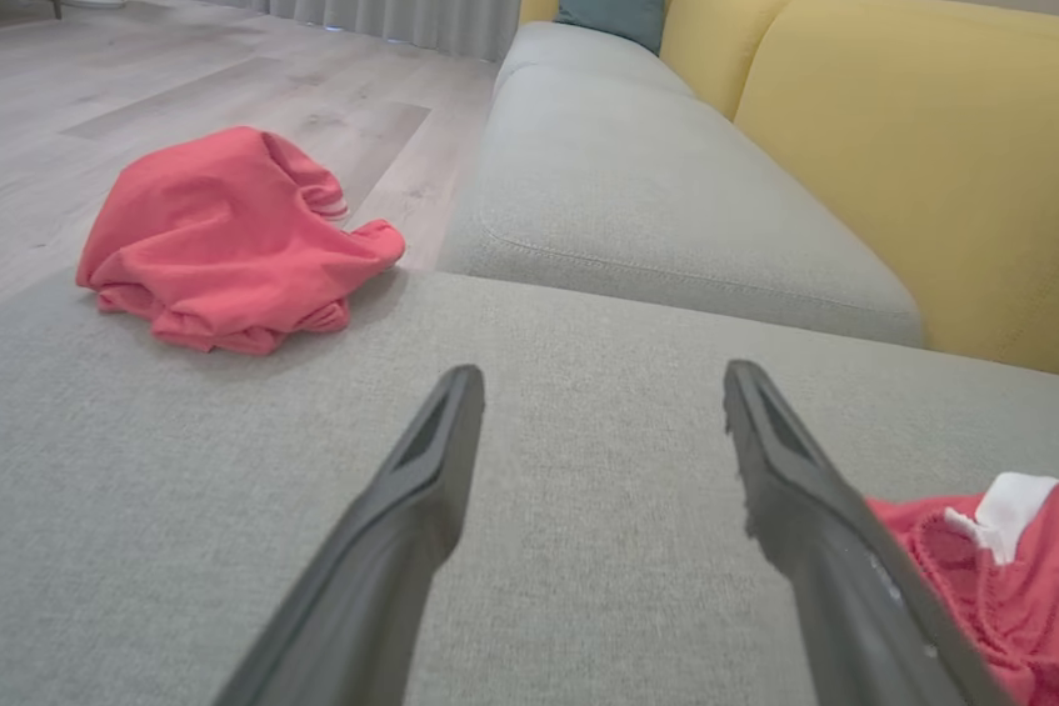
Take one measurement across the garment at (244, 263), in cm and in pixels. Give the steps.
Actual size ≈ 15.2 cm
Endpoints: (124, 169), (330, 331)
Size in the image = √((330 − 124)² + (331 − 169)²) = 262 px
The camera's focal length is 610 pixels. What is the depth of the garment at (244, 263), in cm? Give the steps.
Depth = focal length × actual size ÷ size in the image = 610 × 15.2 ÷ 262 = 35.4 cm
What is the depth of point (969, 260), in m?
0.715
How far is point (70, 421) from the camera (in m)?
0.255
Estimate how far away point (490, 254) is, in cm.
61.6
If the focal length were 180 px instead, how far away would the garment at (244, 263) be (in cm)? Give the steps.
Depth = focal length × actual size ÷ size in the image = 180 × 15.2 ÷ 262 = 10.4 cm
